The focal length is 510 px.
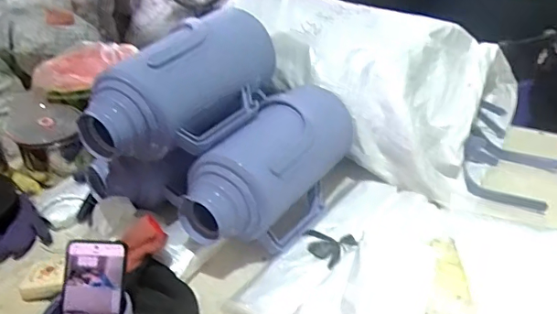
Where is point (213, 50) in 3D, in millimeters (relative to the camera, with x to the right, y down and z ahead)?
(-107, -176, 855)

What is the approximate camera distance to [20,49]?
93.16 inches

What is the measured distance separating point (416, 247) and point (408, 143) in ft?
0.77

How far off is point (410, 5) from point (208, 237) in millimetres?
2336

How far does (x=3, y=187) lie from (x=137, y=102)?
48.7 centimetres

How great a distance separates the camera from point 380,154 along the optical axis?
95.2cm

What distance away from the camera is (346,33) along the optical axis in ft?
3.40

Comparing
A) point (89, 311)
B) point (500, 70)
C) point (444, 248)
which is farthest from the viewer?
point (500, 70)

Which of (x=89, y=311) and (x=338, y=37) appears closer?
(x=89, y=311)

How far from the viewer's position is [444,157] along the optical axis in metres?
0.94

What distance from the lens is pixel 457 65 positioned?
1041 mm

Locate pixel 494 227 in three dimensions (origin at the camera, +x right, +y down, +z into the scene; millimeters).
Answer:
(340, 111, 797)

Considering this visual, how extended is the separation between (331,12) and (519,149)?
19.18 inches

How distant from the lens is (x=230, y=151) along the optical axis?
0.78m

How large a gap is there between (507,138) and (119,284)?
83.4cm

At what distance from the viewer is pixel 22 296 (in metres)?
0.76

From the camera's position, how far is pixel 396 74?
3.060 feet

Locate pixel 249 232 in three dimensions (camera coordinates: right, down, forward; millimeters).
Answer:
(-44, 114, 770)

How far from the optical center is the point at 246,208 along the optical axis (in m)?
0.75

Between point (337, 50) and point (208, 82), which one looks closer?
point (208, 82)

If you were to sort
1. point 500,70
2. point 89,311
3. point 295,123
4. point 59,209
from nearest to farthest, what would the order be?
point 89,311, point 295,123, point 59,209, point 500,70

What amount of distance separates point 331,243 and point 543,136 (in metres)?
0.60

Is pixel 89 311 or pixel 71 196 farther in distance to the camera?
pixel 71 196
